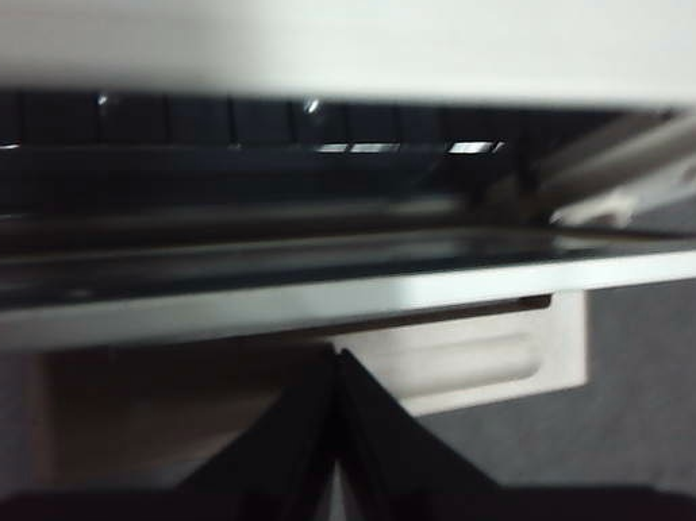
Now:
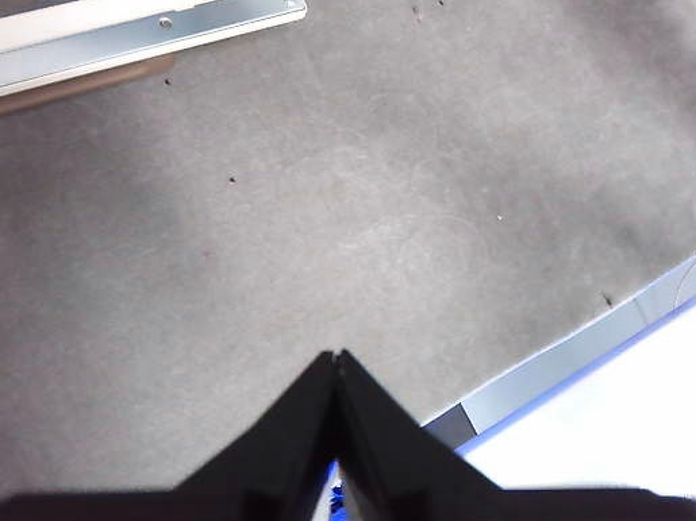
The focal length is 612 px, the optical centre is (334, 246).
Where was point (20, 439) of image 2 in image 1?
out of view
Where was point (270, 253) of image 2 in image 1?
out of view
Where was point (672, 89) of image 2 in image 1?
out of view
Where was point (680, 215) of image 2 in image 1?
out of view
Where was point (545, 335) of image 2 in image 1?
out of view
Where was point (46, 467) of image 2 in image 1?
out of view
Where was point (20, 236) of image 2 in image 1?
out of view
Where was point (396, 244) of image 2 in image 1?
out of view
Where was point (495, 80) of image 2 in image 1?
out of view
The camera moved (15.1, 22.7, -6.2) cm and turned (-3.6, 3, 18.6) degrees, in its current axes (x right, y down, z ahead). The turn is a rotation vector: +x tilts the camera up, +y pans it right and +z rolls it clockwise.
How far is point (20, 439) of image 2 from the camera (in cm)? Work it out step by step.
Same point in image 1: out of view, so can't triangulate
Depth ≈ 30.7 cm
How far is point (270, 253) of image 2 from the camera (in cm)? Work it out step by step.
Same point in image 1: out of view, so can't triangulate
Depth ≈ 37.2 cm
